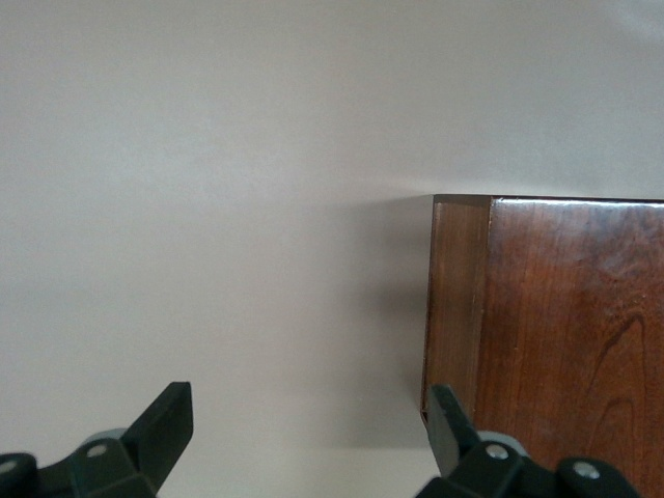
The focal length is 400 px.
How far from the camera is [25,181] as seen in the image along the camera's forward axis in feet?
1.912

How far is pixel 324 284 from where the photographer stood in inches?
24.05

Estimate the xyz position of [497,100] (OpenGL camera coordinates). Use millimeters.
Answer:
(235, 222, -579)

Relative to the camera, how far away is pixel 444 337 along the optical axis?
1.726ft

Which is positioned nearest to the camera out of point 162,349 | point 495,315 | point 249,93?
point 495,315

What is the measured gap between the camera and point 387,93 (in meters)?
0.575

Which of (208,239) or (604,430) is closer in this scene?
(604,430)

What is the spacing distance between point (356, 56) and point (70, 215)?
479mm

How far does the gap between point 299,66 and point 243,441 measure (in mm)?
580

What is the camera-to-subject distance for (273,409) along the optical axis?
636 mm

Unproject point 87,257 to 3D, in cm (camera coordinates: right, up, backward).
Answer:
(-37.2, -0.6, -60.0)

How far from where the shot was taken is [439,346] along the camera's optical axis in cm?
54.8

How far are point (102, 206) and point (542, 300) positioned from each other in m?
0.594

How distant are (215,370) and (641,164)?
0.718 m

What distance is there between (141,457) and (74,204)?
593 mm

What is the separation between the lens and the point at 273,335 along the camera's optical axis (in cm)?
62.0

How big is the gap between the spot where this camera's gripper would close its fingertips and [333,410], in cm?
51.0

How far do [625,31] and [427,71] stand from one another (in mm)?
285

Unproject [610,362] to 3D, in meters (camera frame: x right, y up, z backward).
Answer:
(0.283, -0.112, -0.409)

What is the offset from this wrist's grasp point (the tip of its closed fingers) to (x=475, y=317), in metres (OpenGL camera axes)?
(0.157, -0.005, -0.254)

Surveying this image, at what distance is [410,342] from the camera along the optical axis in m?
0.625

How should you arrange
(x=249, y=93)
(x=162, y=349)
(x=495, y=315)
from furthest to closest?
(x=162, y=349) → (x=249, y=93) → (x=495, y=315)

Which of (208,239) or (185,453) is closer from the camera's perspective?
(208,239)

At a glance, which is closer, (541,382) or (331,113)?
(541,382)

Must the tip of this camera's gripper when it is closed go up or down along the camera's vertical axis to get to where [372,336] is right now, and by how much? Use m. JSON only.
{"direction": "down", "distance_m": 0.066}

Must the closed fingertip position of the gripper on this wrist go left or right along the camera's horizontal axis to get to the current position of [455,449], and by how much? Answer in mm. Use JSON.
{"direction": "right", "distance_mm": 45}

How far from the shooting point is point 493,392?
41.2 centimetres
